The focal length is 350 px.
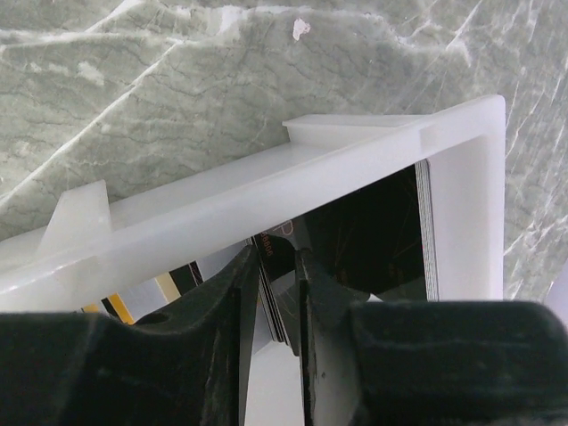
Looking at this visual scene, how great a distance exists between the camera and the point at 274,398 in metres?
0.21

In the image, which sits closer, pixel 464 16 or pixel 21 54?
pixel 21 54

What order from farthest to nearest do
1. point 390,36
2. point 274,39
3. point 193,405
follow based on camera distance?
point 390,36 > point 274,39 > point 193,405

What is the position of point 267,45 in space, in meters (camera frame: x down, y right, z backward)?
(-0.071, -0.007, -0.148)

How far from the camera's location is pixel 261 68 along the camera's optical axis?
0.15 meters

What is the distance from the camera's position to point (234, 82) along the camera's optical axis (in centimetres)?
14.6

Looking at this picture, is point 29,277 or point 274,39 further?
point 274,39

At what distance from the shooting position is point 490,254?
0.12 m

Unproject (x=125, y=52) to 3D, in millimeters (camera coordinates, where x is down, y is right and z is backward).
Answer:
(-58, -57, -125)

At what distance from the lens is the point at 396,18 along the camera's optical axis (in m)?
0.17

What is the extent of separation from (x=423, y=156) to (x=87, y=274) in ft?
0.30

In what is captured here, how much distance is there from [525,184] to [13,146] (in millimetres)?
314

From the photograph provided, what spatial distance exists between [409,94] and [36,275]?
0.607 ft

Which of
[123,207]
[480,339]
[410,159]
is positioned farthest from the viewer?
[123,207]

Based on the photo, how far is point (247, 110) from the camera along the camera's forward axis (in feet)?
0.50

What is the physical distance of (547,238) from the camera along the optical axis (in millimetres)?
302

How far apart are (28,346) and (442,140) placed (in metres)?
0.10

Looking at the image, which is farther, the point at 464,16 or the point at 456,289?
the point at 464,16

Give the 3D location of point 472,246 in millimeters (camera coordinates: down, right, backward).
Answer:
(12, 70, -128)

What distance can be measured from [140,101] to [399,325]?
129mm

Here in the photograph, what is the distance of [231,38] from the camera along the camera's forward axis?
14.1 cm

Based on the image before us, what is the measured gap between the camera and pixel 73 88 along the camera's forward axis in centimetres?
12.1

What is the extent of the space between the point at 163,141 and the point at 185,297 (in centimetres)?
7.2
